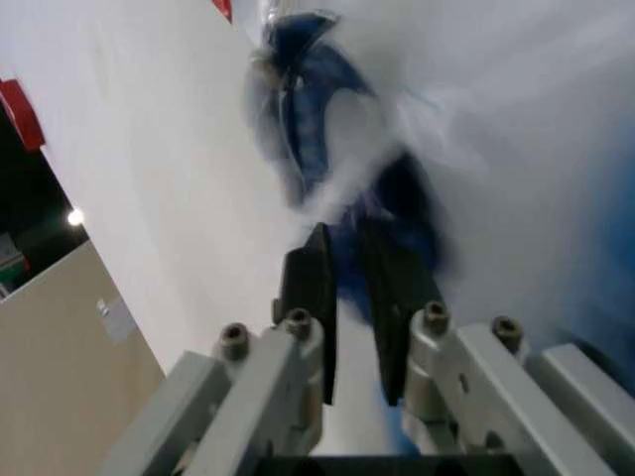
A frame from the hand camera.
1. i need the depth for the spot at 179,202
It's about 32.2 cm away.
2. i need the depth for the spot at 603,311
It's about 9.8 cm away.
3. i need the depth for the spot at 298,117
It's about 12.8 cm away.
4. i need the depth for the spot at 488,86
It's about 10.1 cm away.
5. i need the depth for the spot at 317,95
It's about 12.7 cm away.
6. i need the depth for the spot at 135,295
It's about 64.2 cm away.
